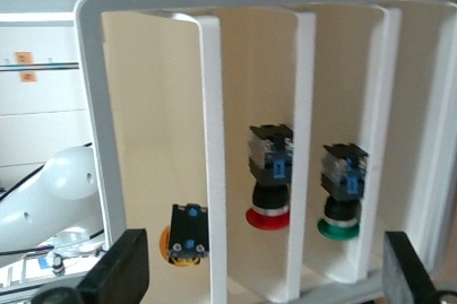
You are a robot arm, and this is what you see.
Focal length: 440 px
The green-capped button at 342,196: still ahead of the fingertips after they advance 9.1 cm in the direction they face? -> Yes
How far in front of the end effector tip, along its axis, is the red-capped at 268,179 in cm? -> 16.5 cm
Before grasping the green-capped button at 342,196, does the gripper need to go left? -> No
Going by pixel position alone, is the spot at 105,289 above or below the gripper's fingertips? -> Below
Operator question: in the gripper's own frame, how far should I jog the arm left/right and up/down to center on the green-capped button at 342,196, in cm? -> Right by 5.1 cm and down by 4.0 cm
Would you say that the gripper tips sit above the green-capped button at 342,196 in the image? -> No
